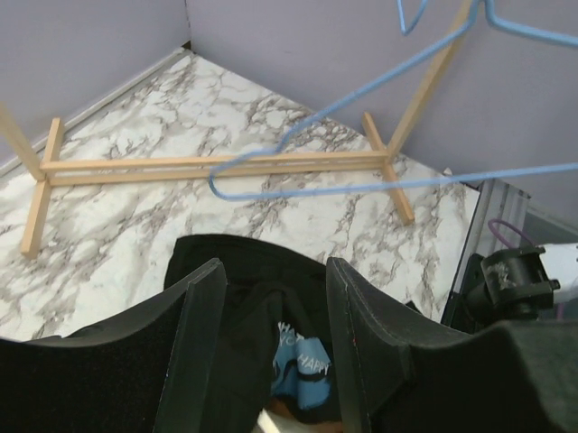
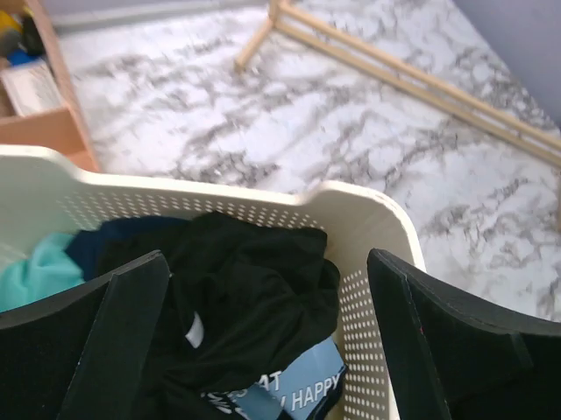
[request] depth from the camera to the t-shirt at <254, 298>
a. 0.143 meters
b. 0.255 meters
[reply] b. 0.255 meters
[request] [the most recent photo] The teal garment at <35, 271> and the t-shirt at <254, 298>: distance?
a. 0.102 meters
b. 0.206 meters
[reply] b. 0.206 meters
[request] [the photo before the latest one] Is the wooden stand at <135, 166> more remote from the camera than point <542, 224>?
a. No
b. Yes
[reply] a. No
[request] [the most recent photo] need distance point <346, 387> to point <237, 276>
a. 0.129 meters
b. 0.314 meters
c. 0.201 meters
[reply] c. 0.201 meters
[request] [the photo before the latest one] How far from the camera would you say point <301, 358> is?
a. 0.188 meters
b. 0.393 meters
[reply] b. 0.393 meters
